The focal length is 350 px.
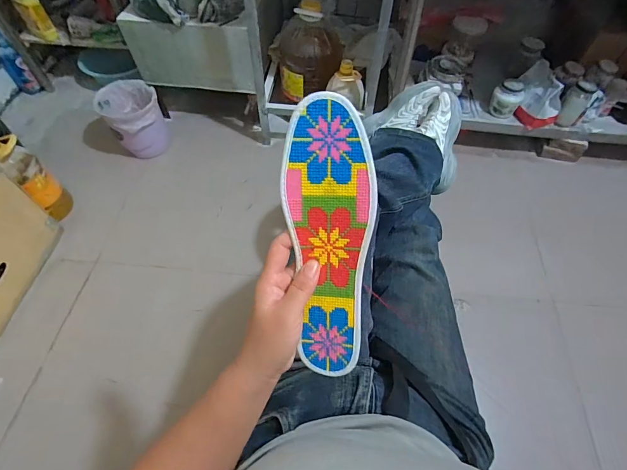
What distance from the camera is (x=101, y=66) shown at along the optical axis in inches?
68.57

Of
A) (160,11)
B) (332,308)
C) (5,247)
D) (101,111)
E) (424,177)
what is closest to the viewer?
(332,308)

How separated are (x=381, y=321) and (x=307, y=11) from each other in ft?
3.868

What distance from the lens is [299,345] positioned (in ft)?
1.126

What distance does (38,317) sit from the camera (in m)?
1.137

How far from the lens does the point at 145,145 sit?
142.1cm

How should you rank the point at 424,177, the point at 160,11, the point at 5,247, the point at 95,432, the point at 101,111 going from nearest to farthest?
the point at 424,177
the point at 95,432
the point at 5,247
the point at 160,11
the point at 101,111

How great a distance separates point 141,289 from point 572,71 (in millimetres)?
1718

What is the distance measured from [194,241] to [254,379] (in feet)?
3.333

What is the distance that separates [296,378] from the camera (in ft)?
1.521

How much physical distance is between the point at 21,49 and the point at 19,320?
1.234 m

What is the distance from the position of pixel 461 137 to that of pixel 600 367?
98.8 cm

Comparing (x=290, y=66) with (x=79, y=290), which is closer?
(x=79, y=290)

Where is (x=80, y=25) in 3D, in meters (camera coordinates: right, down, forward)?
(-0.989, -0.898, 1.551)

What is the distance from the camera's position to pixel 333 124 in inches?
11.27

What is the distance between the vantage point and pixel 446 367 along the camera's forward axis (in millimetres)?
511

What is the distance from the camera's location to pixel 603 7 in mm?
1198

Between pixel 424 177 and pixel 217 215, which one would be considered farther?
pixel 217 215

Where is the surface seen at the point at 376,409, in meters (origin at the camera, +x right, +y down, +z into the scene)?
(0.071, 0.194, 0.391)

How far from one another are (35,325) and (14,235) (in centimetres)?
27.9

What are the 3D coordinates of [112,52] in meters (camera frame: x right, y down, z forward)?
(-0.939, -0.861, 1.704)

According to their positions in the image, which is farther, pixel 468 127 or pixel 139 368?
pixel 468 127

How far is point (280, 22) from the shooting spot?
162.5 cm
